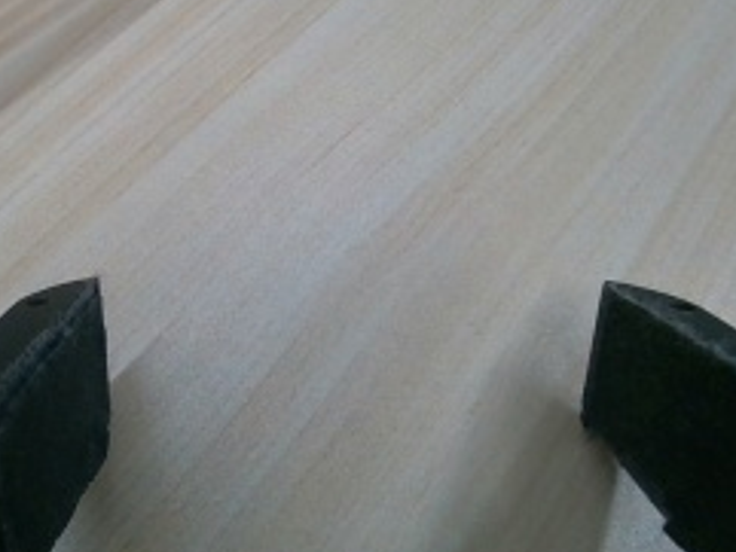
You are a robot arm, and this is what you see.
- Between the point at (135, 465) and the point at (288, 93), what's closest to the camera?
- the point at (135, 465)
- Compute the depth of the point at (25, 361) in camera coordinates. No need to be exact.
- about 7 cm
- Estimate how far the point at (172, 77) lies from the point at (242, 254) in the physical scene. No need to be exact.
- about 5 cm
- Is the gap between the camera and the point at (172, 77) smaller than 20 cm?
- yes
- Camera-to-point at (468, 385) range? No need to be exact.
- about 11 cm
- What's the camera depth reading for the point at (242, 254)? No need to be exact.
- about 12 cm
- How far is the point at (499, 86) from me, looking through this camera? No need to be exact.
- about 14 cm
